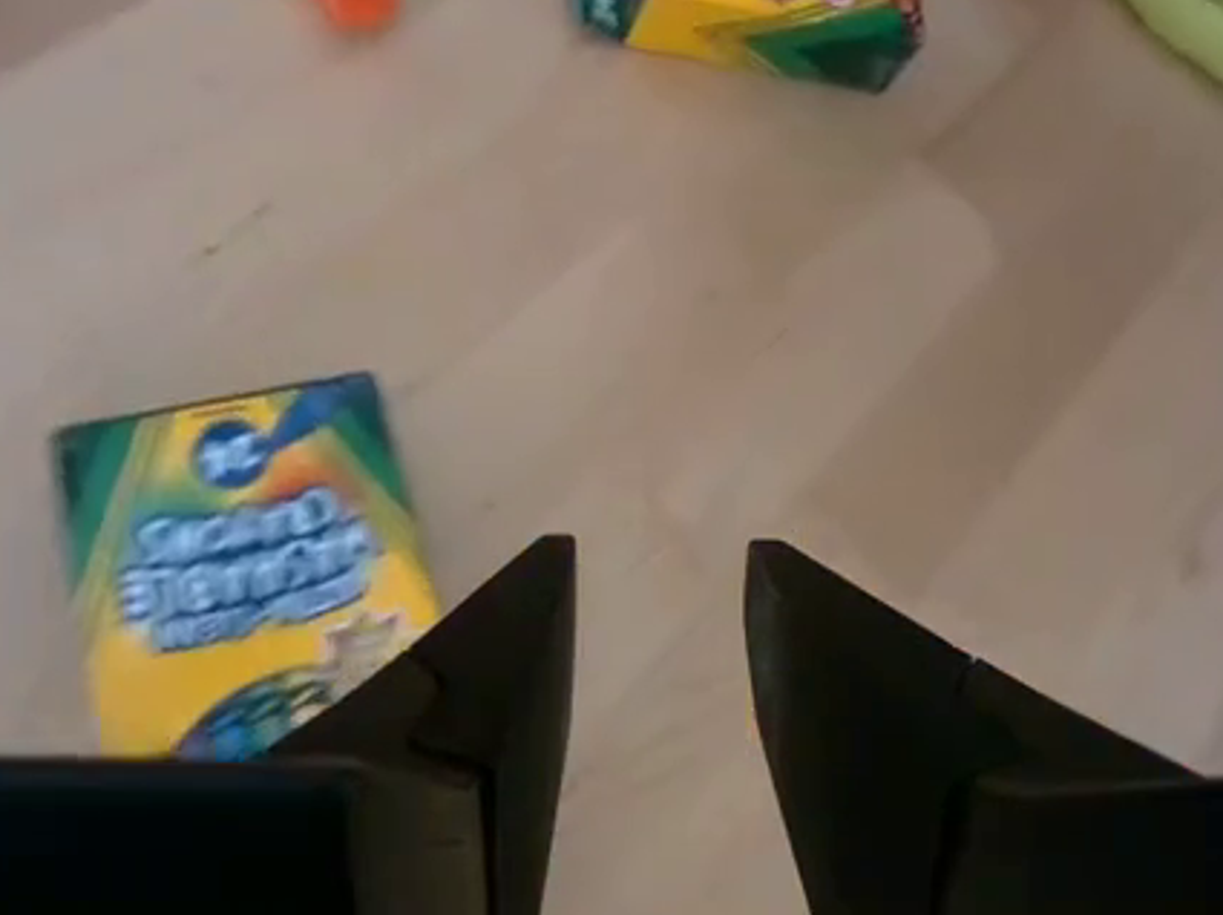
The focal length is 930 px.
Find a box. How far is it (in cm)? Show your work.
Location: (231, 565)
Edges: (81, 605), (418, 542)
Size in the image = √((418 − 81)² + (605 − 542)²) = 343 px
Actual size ≈ 7.1 cm
Depth = focal length × actual size ÷ size in the image = 930 × 7.1 ÷ 343 = 19.3 cm
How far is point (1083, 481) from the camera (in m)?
0.300
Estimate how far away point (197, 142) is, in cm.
25.9
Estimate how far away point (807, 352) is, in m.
0.289
